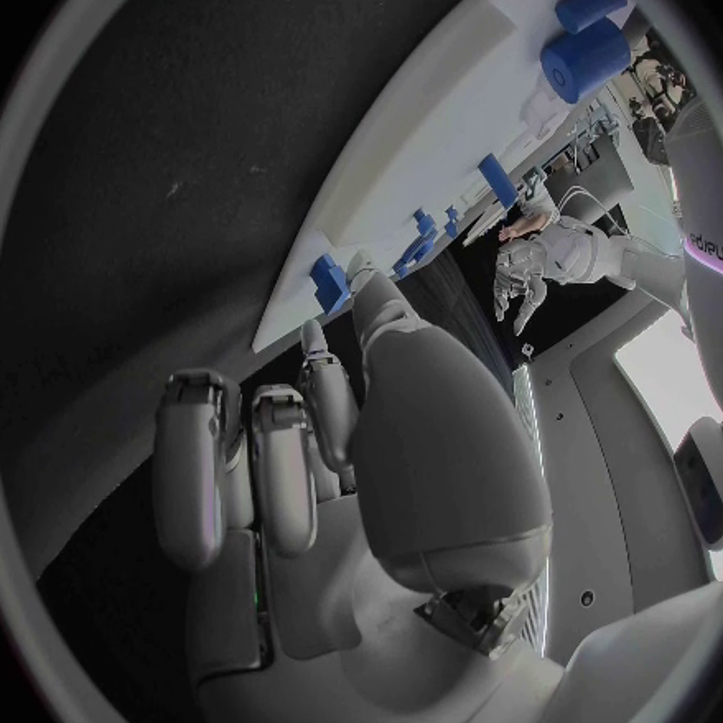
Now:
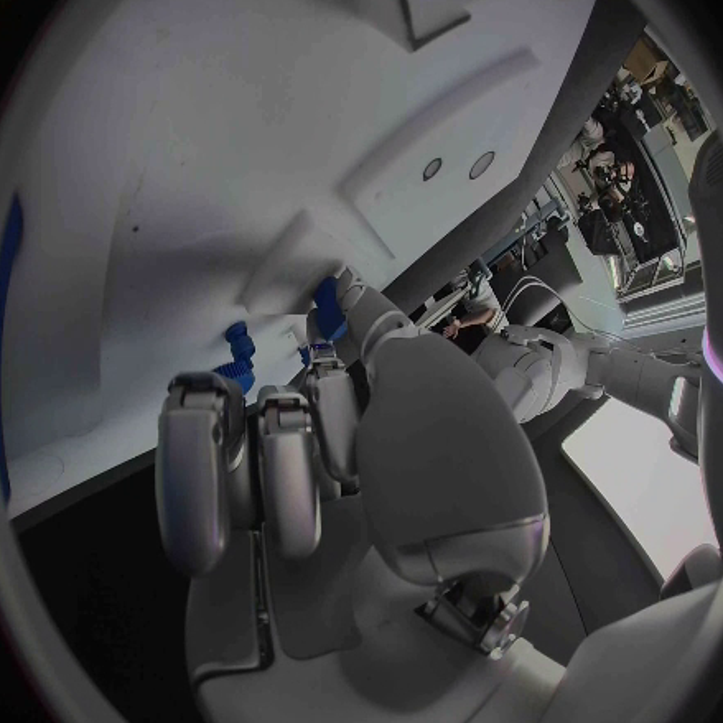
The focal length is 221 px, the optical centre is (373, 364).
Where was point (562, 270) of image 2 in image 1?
[614, 176]
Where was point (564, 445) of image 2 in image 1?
[617, 355]
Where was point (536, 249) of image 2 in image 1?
[588, 152]
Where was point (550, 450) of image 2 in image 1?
[605, 356]
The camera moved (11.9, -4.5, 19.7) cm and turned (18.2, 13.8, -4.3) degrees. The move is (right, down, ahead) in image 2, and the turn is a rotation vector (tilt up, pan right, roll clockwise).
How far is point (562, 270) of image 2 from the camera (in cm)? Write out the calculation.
In image 1: (614, 176)
Lens distortion: too large to triangulate
Depth by eye: about 100.1 cm
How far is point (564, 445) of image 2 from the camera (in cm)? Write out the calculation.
In image 1: (617, 355)
Lens distortion: too large to triangulate
Depth by eye: about 181.1 cm
